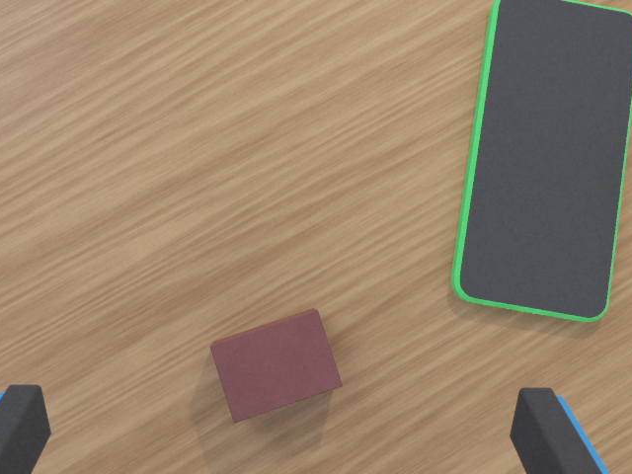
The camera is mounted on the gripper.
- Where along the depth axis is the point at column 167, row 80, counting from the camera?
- about 28.0cm
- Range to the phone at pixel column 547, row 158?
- about 28.6cm
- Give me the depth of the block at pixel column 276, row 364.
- about 25.1cm
